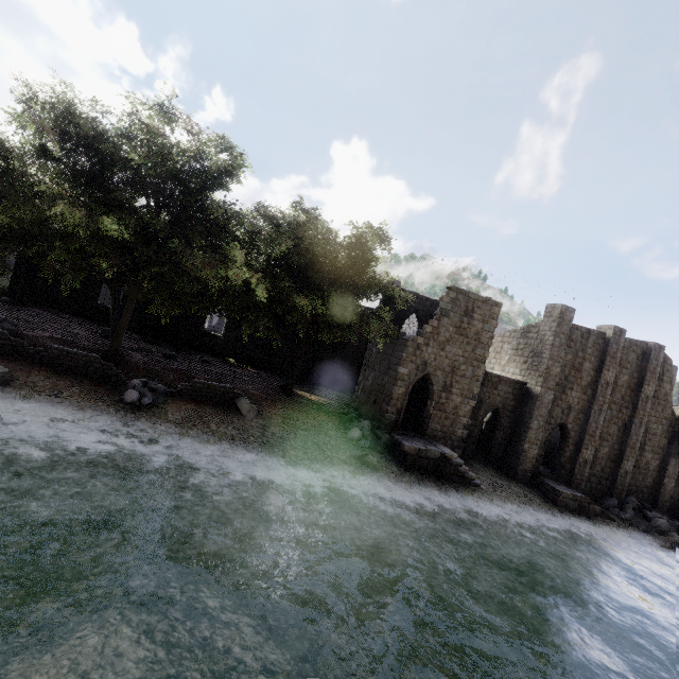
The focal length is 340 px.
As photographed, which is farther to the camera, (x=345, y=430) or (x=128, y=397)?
(x=345, y=430)

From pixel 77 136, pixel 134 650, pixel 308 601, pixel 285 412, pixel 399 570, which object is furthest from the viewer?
pixel 285 412

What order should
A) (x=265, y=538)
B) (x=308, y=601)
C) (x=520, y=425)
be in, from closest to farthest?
(x=308, y=601)
(x=265, y=538)
(x=520, y=425)

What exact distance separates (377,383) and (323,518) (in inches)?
469

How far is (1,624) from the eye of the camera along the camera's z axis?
5926 millimetres

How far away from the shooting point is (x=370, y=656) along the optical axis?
24.9 feet

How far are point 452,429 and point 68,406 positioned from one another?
19975 millimetres

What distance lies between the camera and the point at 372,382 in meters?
23.6

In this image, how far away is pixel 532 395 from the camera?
24.1 metres

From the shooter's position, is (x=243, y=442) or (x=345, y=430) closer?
(x=243, y=442)

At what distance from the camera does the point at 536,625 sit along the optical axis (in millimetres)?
10578

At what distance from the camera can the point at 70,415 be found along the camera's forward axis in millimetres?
11984

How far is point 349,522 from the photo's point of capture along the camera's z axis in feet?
40.4

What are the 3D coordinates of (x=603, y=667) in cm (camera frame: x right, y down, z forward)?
(755, 941, 973)

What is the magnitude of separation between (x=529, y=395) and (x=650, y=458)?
1295cm

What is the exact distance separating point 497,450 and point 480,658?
57.9 feet

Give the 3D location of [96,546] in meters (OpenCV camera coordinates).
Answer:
(-5.69, 4.84, 7.93)

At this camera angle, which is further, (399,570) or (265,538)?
(399,570)

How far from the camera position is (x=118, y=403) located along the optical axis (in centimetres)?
1366

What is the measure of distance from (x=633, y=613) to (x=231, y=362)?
27.1 meters

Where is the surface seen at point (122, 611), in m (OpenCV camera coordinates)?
(-4.33, 5.43, 6.77)

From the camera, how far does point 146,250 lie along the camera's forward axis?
48.0ft

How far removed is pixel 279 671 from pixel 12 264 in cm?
7084
